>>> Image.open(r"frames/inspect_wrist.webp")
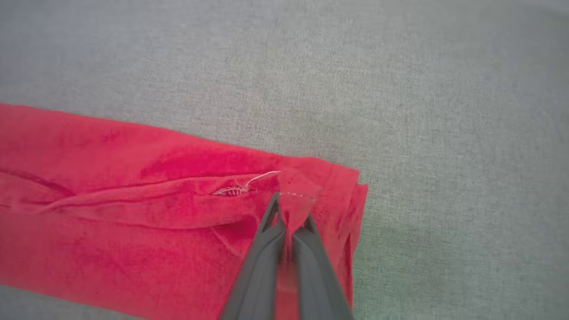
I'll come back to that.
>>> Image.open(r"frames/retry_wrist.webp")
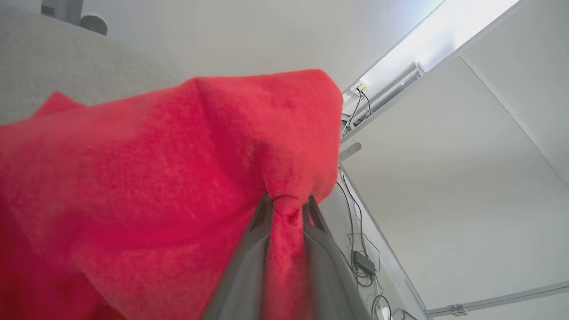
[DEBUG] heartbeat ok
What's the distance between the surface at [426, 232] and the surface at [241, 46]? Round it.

Roughly 98 cm.

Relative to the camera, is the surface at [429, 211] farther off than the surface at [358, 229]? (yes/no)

No.

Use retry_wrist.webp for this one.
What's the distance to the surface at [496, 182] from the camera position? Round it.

Roughly 75 cm.

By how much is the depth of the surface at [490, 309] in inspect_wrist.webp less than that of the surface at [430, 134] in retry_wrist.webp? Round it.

73 cm.

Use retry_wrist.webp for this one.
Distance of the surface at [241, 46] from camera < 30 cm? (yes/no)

No.

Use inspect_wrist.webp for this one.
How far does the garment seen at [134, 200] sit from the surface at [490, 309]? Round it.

Roughly 24 cm.

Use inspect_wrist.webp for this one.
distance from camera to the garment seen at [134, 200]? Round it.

Roughly 15 cm.

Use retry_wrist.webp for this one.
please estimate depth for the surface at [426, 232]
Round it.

Roughly 89 cm.

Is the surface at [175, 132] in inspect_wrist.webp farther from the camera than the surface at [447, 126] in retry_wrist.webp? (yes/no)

No.

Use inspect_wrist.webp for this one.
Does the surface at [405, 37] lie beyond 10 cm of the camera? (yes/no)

Yes.

